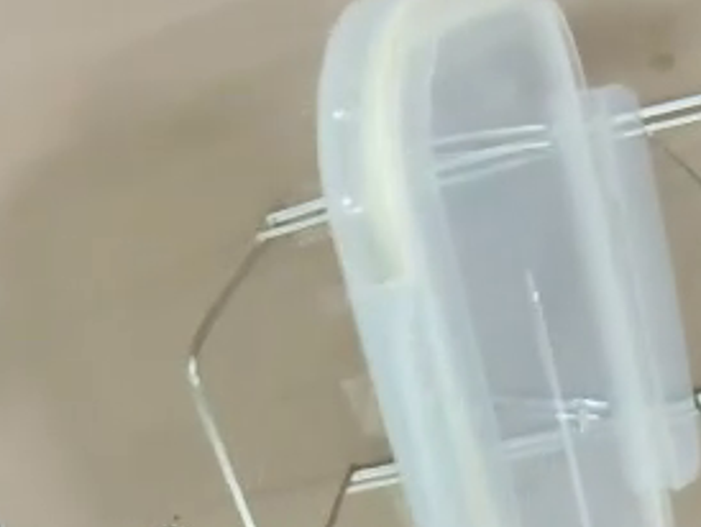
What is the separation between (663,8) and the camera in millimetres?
248

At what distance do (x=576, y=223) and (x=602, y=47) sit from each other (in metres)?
0.053

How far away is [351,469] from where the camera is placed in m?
0.297

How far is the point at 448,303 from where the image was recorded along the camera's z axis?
11.9 centimetres

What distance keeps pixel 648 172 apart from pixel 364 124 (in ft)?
0.540

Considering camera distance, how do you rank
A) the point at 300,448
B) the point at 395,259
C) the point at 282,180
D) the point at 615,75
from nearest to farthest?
the point at 395,259 → the point at 615,75 → the point at 282,180 → the point at 300,448

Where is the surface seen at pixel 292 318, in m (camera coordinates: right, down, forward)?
(-0.018, 0.017, 0.286)

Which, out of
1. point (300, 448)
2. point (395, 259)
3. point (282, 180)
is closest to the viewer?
point (395, 259)

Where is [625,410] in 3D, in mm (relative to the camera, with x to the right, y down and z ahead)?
(79, 43, 259)

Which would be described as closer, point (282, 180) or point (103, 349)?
point (282, 180)

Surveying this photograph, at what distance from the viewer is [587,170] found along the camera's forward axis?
245mm

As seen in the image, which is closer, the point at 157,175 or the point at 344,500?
the point at 157,175

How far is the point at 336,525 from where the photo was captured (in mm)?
304

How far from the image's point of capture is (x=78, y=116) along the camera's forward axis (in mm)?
280

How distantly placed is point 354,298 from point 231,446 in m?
0.197

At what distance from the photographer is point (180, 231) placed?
0.284 meters

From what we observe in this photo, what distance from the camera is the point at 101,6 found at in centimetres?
27.0

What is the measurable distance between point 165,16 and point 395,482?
0.162 meters

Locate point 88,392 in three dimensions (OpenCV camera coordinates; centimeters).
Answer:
(-8.9, 4.2, 30.4)

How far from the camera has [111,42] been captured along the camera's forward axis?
0.894 feet

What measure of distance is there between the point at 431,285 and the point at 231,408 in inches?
7.64

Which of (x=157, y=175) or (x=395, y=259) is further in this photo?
(x=157, y=175)

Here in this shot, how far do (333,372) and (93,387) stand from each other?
0.083 metres
